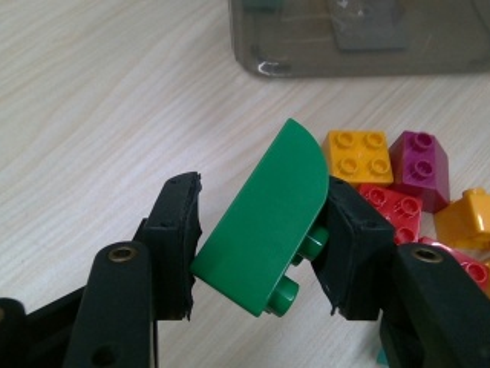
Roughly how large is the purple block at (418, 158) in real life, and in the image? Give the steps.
Physical size ≈ 3.5 cm
Edge pixels: (417, 131), (421, 199)
Size in the image = sqrt((421 - 417)^2 + (199 - 131)^2) = 68 px
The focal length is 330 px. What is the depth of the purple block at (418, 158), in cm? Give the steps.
Depth = focal length * physical size / size in the image = 330 * 3.5 / 68 = 17.0 cm
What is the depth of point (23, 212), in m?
0.192
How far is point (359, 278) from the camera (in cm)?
7.6
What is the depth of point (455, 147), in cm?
20.4
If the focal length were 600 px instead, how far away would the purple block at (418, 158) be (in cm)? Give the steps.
Depth = focal length * physical size / size in the image = 600 * 3.5 / 68 = 30.9 cm
